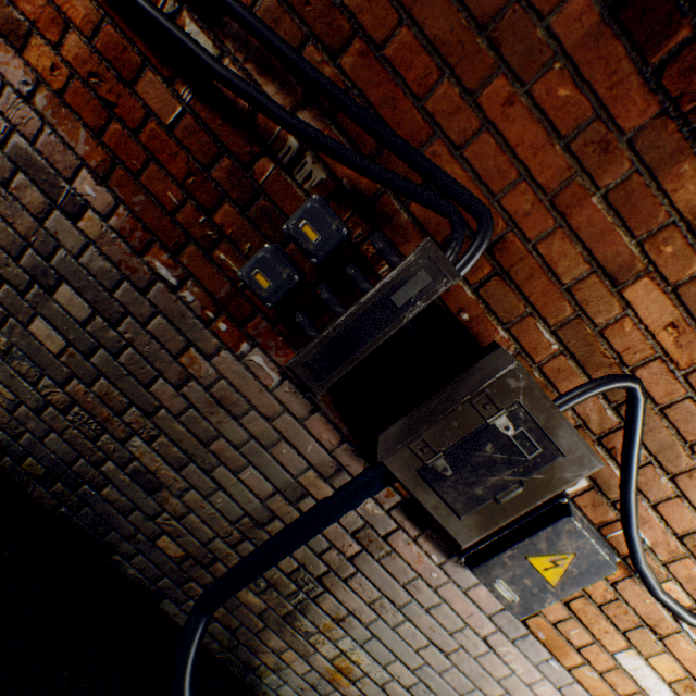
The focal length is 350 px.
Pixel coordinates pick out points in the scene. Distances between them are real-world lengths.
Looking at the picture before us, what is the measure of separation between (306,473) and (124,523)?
2.88ft

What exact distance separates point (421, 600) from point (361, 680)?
0.57 metres

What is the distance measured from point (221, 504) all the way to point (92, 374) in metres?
0.71

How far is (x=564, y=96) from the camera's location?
31.9 inches

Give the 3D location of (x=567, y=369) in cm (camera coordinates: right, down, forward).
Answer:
(66, 6, 105)

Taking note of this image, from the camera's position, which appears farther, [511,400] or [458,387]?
[458,387]

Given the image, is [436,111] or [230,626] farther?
[230,626]

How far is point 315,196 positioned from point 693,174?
89 cm

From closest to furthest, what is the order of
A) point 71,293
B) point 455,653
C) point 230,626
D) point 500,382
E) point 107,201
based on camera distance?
1. point 500,382
2. point 107,201
3. point 71,293
4. point 455,653
5. point 230,626

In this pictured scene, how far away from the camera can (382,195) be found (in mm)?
993

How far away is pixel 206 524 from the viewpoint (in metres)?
1.46

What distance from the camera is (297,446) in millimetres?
1299

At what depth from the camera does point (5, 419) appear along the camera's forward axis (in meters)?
1.44

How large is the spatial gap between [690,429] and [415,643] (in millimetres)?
1338

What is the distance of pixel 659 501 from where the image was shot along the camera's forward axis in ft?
3.72

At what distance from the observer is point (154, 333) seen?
1.25 metres

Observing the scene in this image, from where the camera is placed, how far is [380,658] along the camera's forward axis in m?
1.55

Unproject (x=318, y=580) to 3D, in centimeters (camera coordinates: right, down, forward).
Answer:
(-13, 98, 147)

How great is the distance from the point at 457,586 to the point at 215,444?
3.63 ft

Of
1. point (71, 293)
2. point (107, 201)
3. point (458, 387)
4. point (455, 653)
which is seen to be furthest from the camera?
point (455, 653)

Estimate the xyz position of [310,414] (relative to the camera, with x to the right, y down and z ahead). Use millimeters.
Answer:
(-135, 241, 1254)

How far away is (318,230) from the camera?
944 mm

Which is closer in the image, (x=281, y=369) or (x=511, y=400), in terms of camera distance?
(x=511, y=400)
